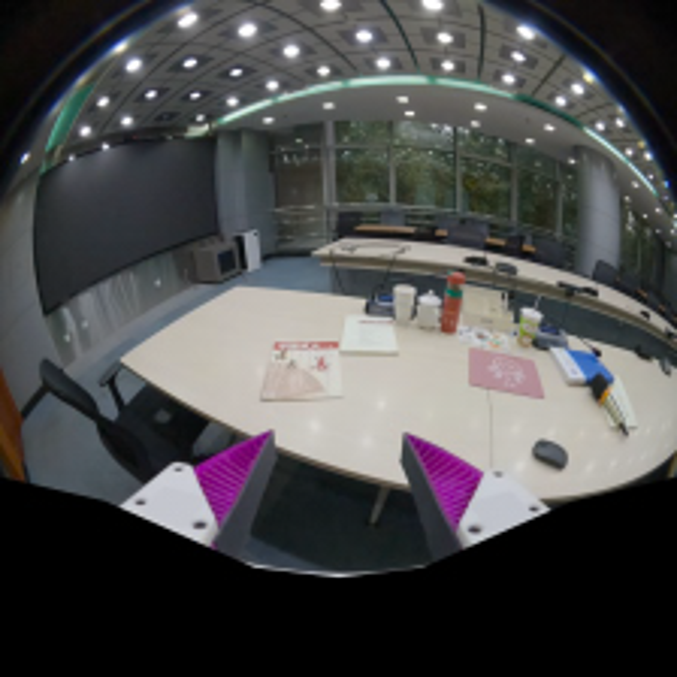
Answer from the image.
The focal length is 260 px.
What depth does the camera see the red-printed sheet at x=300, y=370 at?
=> I'd say 76.3 cm.
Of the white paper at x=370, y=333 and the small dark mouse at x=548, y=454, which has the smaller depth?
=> Looks like the small dark mouse.
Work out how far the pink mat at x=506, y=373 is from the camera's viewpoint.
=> Roughly 69.7 cm.
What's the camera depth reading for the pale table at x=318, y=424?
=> It's roughly 58.4 cm from the lens.
